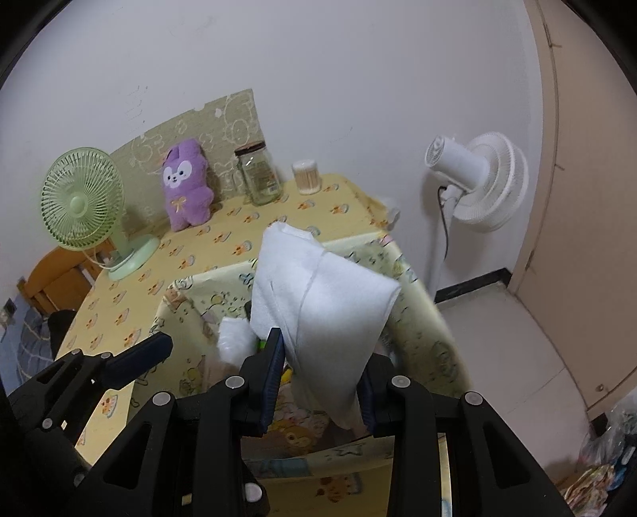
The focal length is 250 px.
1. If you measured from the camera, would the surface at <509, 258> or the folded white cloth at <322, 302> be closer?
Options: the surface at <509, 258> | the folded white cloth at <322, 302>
the folded white cloth at <322, 302>
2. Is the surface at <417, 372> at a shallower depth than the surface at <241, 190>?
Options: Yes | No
Yes
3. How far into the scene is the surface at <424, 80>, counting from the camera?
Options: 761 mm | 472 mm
472 mm
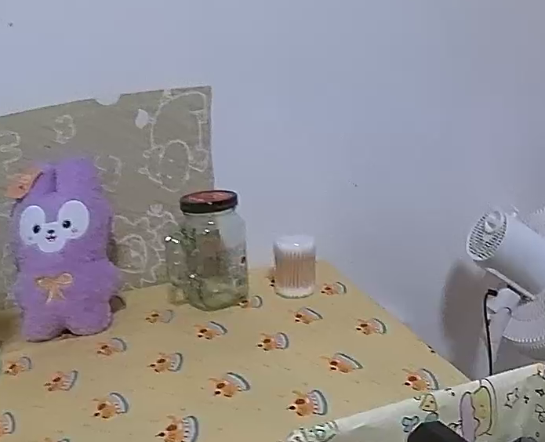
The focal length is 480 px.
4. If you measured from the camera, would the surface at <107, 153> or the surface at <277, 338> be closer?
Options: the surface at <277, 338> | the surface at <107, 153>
the surface at <277, 338>
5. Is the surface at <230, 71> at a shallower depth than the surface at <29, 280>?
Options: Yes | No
No
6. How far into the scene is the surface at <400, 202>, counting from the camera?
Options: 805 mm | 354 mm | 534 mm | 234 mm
805 mm
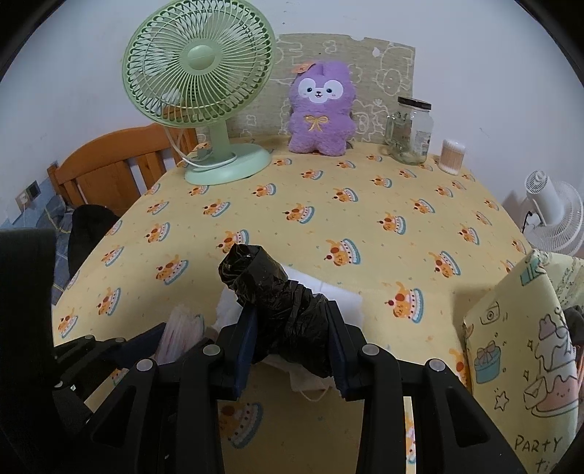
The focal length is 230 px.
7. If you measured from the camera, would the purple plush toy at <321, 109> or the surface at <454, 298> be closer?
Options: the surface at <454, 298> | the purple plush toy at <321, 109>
the surface at <454, 298>
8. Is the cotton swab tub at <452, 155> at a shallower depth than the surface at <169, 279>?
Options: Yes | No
No
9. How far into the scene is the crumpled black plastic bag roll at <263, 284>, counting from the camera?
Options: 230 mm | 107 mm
107 mm
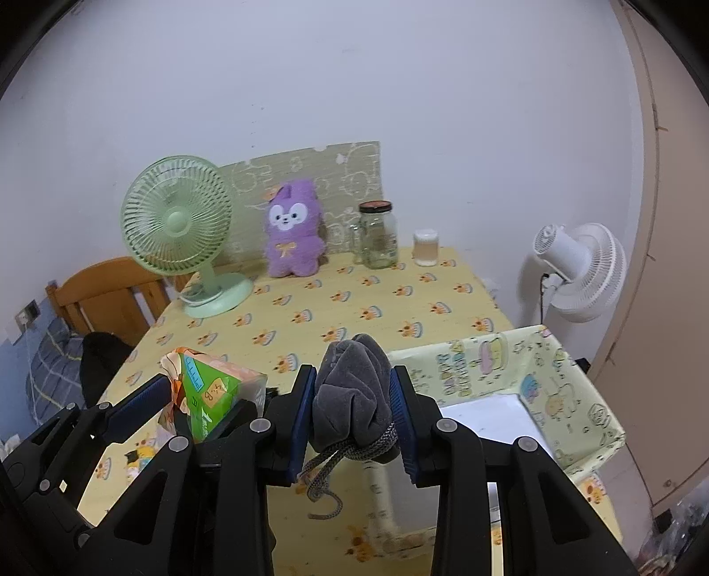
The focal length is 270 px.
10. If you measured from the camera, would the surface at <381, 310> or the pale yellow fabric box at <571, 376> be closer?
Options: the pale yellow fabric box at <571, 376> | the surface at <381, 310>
the pale yellow fabric box at <571, 376>
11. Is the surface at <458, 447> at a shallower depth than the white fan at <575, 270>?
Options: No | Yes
Yes
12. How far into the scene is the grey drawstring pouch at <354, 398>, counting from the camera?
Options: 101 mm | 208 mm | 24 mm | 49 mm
101 mm
